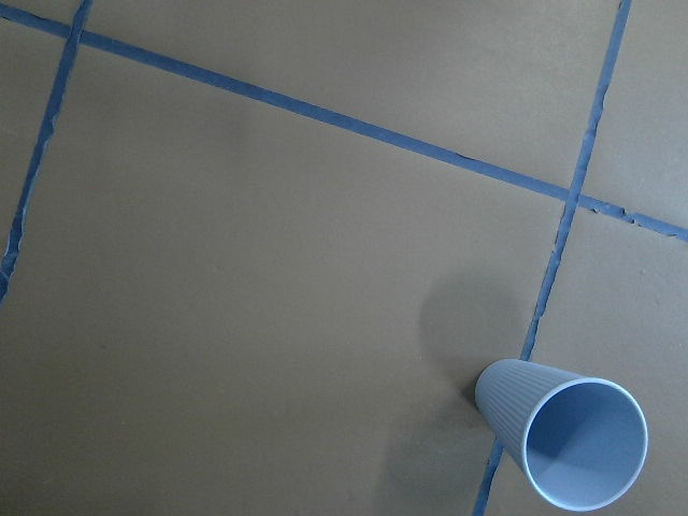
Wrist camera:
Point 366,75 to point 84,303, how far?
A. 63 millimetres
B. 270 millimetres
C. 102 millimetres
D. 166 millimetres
B.
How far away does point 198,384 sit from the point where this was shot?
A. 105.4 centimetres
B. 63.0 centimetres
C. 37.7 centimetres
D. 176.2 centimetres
C.
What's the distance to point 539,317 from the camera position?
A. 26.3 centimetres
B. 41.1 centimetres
B.
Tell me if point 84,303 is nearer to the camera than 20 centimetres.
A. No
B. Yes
A.
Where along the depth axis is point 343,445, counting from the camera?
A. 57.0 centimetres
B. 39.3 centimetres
B.
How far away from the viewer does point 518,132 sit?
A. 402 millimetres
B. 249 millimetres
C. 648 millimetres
A.
